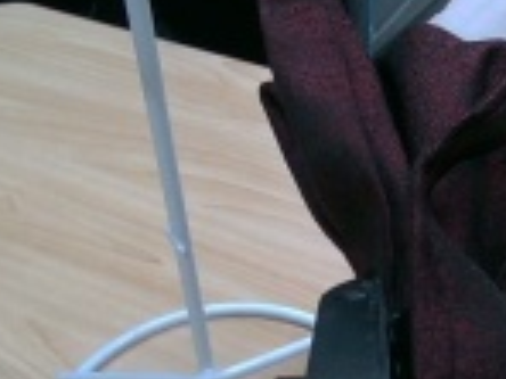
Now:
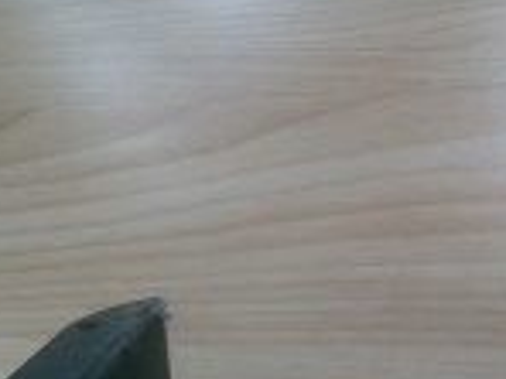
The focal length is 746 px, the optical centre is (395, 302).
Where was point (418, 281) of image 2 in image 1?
out of view
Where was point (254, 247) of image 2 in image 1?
out of view
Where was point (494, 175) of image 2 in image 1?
out of view
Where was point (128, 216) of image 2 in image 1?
out of view
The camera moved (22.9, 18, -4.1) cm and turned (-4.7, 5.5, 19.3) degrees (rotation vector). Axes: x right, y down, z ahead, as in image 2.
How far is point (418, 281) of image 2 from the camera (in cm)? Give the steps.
Same point in image 1: out of view, so can't triangulate
Depth by eye ≈ 15.9 cm
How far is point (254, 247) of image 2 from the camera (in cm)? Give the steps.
Same point in image 1: out of view, so can't triangulate
Depth by eye ≈ 17.3 cm
